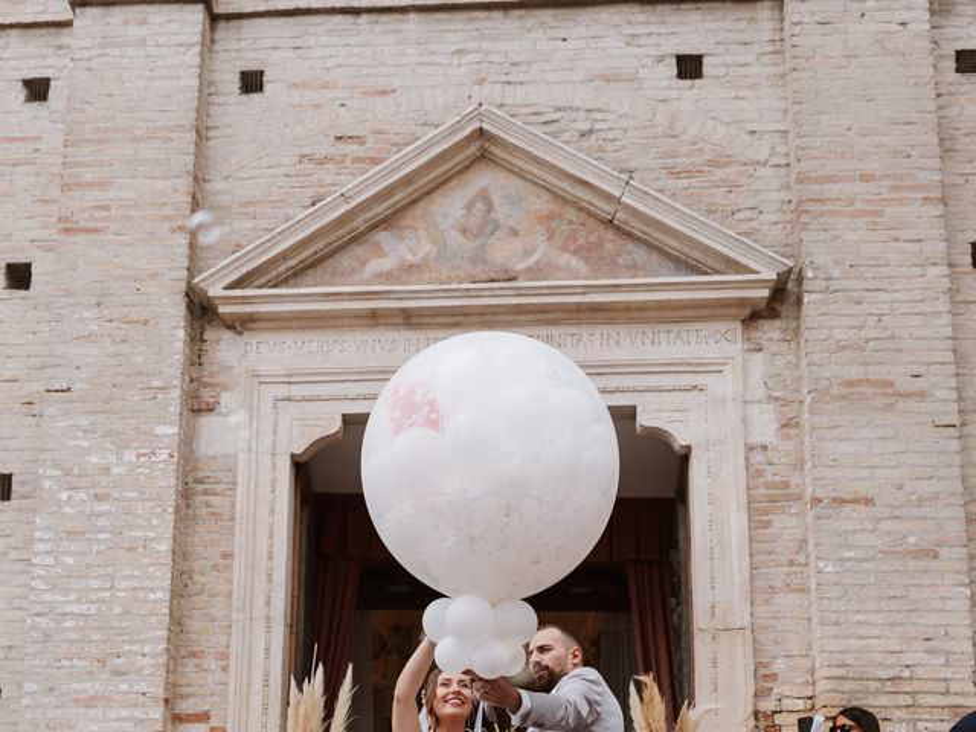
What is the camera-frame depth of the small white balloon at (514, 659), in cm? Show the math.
Edge pixels: (516, 644), (510, 678)
True size across the line of sight ≈ 10.8 cm
Size in the image = √((516 − 510)² + (678 − 644)²) = 35 px
Focal length ≈ 1710 px
Distance = focal length × true size ÷ size in the image = 1710 × 10.8 ÷ 35 = 527.7 cm
